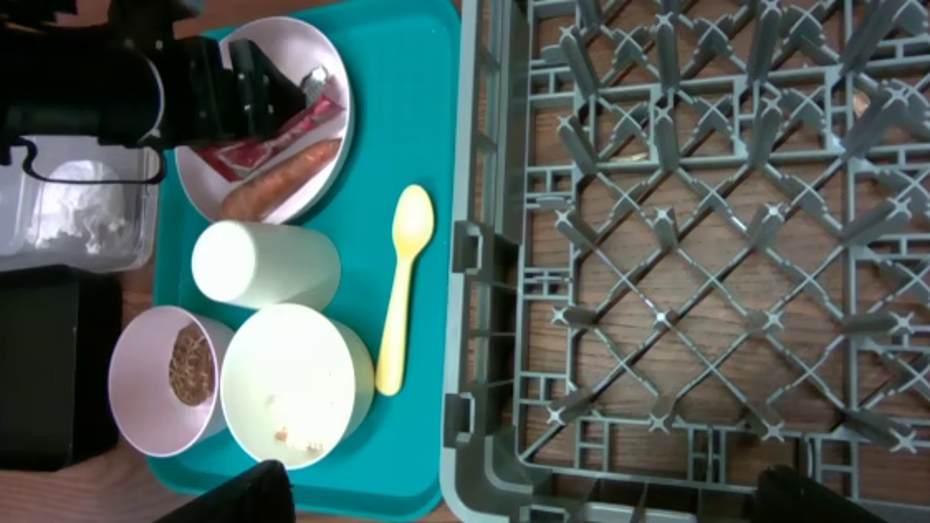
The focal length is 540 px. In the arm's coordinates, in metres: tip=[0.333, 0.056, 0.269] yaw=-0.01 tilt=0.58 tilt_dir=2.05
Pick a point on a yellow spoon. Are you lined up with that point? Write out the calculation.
Yellow spoon: pixel (414, 215)
Spot straight below the gripper: (641, 380)
Error right in the picture ≈ -0.168 m
Error up in the picture ≈ 0.118 m
Picture right, in the arm's axes = (cos(yaw), sin(yaw)) = (cos(-0.01), sin(-0.01)) = (1.000, -0.010)
Picture up, in the arm's axes = (-sin(yaw), cos(yaw)) = (0.010, 1.000)
Move = error right × picture right + error up × picture up = -0.168 × (1.000, -0.010) + 0.118 × (0.010, 1.000) = (-0.167, 0.120) m
Goal = tip + move = (0.333, 0.056) + (-0.167, 0.120) = (0.166, 0.176) m
Distance to move = √((-0.167)² + 0.120²) = 0.206 m
Lined up (within 0.02 m)? 0.206 ≥ 0.02, so no
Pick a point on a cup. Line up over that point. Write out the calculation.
Cup: pixel (263, 263)
Spot straight below the gripper: (641, 380)
Error right in the picture ≈ -0.247 m
Error up in the picture ≈ 0.076 m
Picture right, in the arm's axes = (cos(yaw), sin(yaw)) = (cos(-0.01), sin(-0.01)) = (1.000, -0.010)
Picture up, in the arm's axes = (-sin(yaw), cos(yaw)) = (0.010, 1.000)
Move = error right × picture right + error up × picture up = -0.247 × (1.000, -0.010) + 0.076 × (0.010, 1.000) = (-0.246, 0.078) m
Goal = tip + move = (0.333, 0.056) + (-0.246, 0.078) = (0.087, 0.134) m
Distance to move = √((-0.246)² + 0.078²) = 0.258 m
Lined up to begin with (within 0.02 m)? 0.258 ≥ 0.02, so no
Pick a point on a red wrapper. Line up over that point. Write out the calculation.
Red wrapper: pixel (237, 158)
Spot straight below the gripper: (641, 380)
Error right in the picture ≈ -0.320 m
Error up in the picture ≈ 0.171 m
Picture right, in the arm's axes = (cos(yaw), sin(yaw)) = (cos(-0.01), sin(-0.01)) = (1.000, -0.010)
Picture up, in the arm's axes = (-sin(yaw), cos(yaw)) = (0.010, 1.000)
Move = error right × picture right + error up × picture up = -0.320 × (1.000, -0.010) + 0.171 × (0.010, 1.000) = (-0.318, 0.174) m
Goal = tip + move = (0.333, 0.056) + (-0.318, 0.174) = (0.015, 0.230) m
Distance to move = √((-0.318)² + 0.174²) = 0.362 m
Lined up to begin with (within 0.02 m)? 0.362 ≥ 0.02, so no
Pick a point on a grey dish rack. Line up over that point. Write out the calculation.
Grey dish rack: pixel (700, 106)
Spot straight below the gripper: (641, 380)
Error right in the picture ≈ 0.039 m
Error up in the picture ≈ 0.176 m
Picture right, in the arm's axes = (cos(yaw), sin(yaw)) = (cos(-0.01), sin(-0.01)) = (1.000, -0.010)
Picture up, in the arm's axes = (-sin(yaw), cos(yaw)) = (0.010, 1.000)
Move = error right × picture right + error up × picture up = 0.039 × (1.000, -0.010) + 0.176 × (0.010, 1.000) = (0.041, 0.176) m
Goal = tip + move = (0.333, 0.056) + (0.041, 0.176) = (0.374, 0.232) m
Distance to move = √(0.041² + 0.176²) = 0.181 m
Lined up to begin with (within 0.02 m)? 0.181 ≥ 0.02, so no
